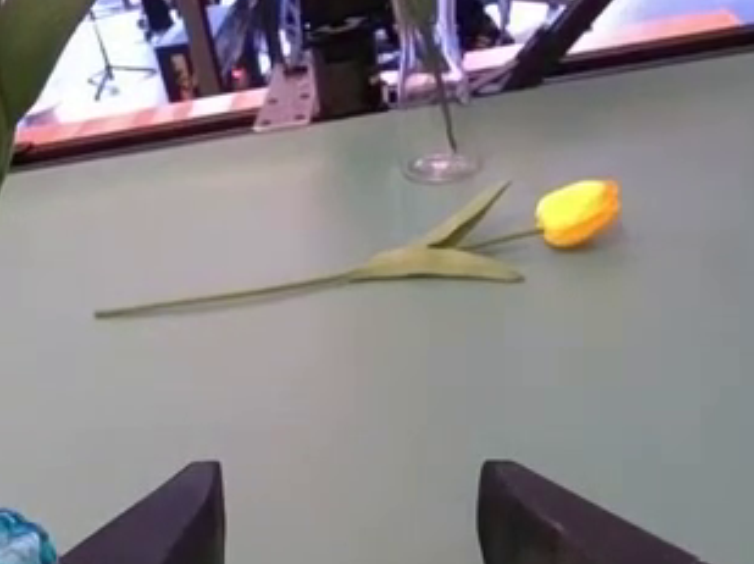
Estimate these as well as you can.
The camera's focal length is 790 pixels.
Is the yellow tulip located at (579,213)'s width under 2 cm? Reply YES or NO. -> NO
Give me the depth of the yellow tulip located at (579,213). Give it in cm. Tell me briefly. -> The distance from the camera to the yellow tulip located at (579,213) is 45.3 cm.
